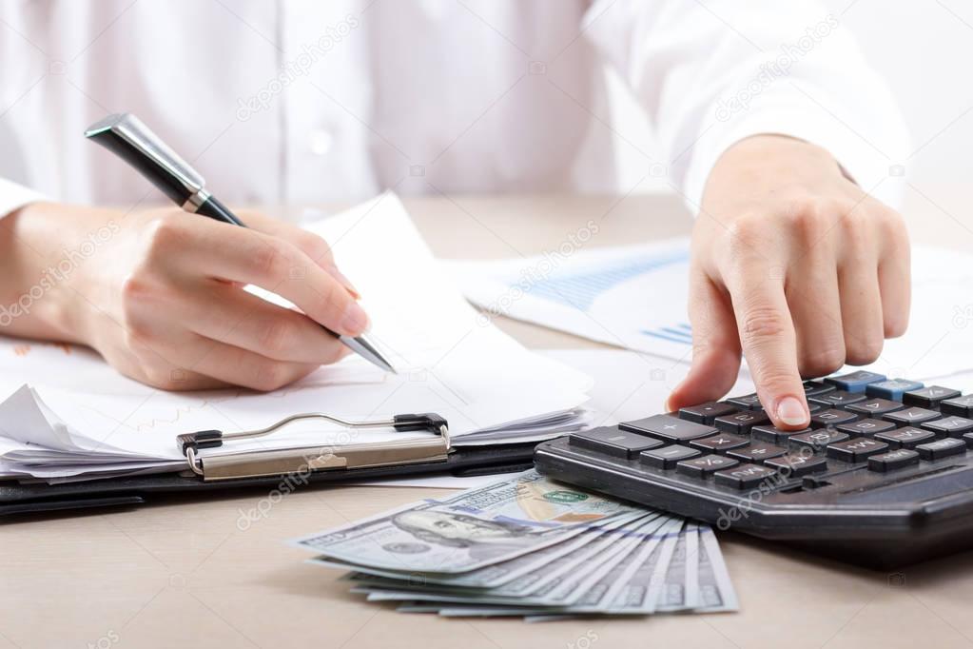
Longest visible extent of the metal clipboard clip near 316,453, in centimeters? 11.1
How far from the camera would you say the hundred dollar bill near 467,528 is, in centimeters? 60.3
